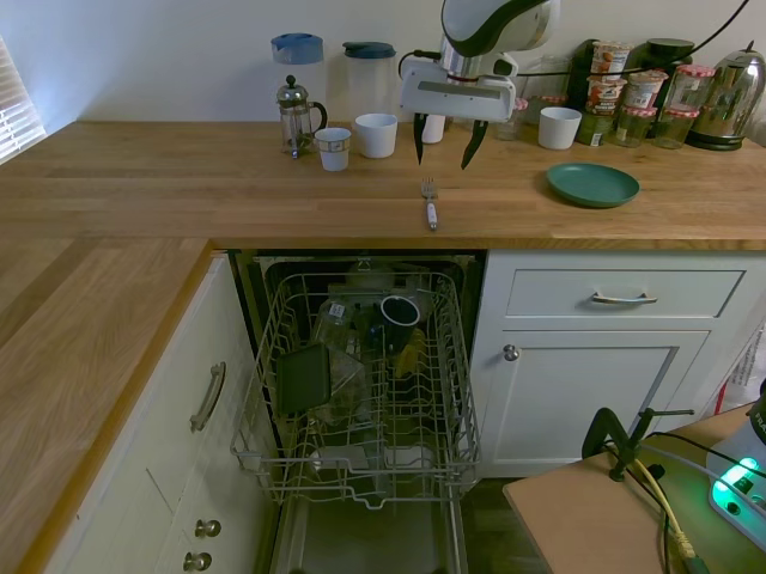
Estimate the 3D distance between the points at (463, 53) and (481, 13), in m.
0.059
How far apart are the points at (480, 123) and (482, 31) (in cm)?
24.5
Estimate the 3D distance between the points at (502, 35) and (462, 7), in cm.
6.3
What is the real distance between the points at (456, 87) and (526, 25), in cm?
17.8
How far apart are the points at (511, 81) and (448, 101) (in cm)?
10.7
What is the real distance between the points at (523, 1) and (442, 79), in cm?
24.0
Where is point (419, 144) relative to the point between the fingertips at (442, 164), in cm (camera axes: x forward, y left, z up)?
-3.7, 4.6, 2.8
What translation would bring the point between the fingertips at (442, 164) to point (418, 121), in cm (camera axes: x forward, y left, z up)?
-6.3, 5.0, 6.0
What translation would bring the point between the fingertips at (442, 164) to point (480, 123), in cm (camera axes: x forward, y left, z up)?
-6.0, -6.0, 5.7
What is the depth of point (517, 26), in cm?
62.4
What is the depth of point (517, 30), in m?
0.628
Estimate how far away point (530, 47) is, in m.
0.683
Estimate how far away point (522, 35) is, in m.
0.641
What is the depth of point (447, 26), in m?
0.627
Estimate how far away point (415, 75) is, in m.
0.780
